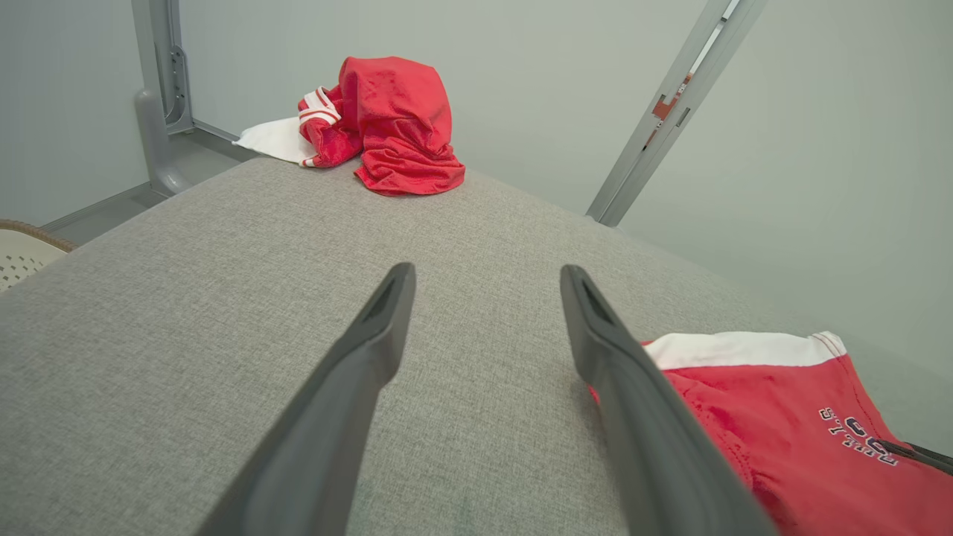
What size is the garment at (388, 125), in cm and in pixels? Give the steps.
Actual size ≈ 15.3 cm
Edges: (299, 127), (451, 124)
Size in pixels = √((451 − 299)² + (127 − 124)²) = 152 px
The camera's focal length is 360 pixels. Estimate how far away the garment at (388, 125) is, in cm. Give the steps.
Depth = focal length × actual size ÷ size in pixels = 360 × 15.3 ÷ 152 = 36.2 cm
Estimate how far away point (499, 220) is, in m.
0.36
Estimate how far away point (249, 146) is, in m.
0.38
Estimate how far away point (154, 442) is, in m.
0.15
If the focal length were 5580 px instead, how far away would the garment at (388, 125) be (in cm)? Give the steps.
Depth = focal length × actual size ÷ size in pixels = 5580 × 15.3 ÷ 152 = 561.7 cm
